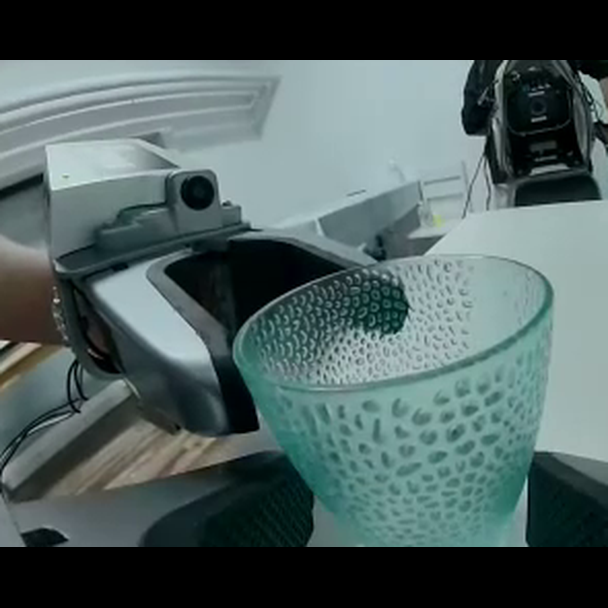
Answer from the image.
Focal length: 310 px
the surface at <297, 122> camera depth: 2.72 metres
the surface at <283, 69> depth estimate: 2.58 metres
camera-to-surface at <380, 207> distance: 1.86 metres
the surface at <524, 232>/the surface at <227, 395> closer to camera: the surface at <227, 395>
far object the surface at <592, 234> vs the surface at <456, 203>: the surface at <456, 203>
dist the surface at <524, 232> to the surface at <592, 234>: 0.11 metres
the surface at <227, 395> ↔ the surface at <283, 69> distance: 3.29 metres
